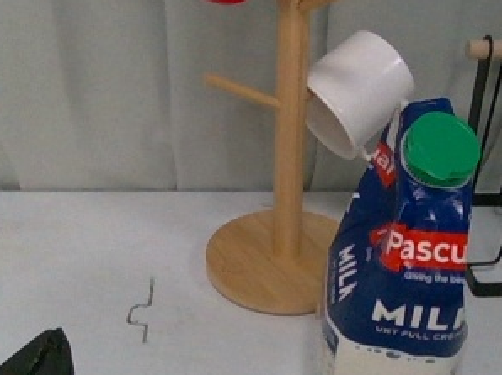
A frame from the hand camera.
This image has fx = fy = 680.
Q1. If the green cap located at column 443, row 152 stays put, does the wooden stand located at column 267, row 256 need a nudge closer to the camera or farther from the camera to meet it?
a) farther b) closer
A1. b)

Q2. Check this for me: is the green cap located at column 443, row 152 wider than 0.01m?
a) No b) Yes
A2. b)

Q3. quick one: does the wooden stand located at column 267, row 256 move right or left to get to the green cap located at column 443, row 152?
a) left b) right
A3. b)

